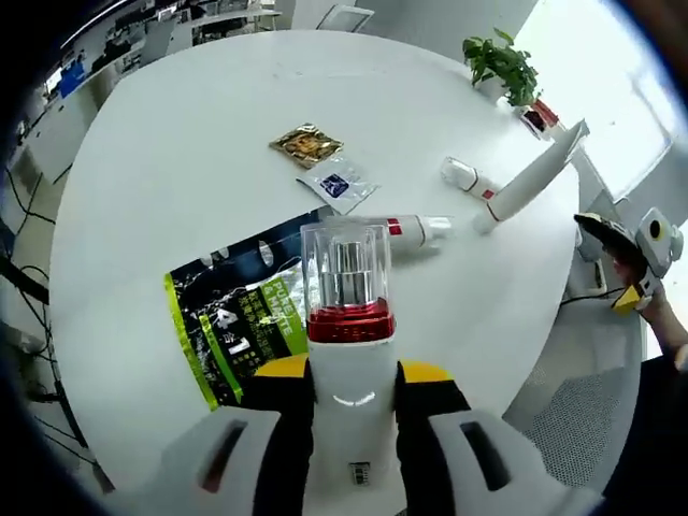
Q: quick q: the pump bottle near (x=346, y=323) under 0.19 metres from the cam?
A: yes
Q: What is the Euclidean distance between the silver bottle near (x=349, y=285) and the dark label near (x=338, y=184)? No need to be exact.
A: 16 centimetres
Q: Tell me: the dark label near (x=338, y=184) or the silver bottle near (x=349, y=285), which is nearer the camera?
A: the silver bottle
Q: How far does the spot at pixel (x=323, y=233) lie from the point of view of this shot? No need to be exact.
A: 9 centimetres
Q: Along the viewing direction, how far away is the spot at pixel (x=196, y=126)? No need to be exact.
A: 22 centimetres
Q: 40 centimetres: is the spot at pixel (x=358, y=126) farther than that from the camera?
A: no
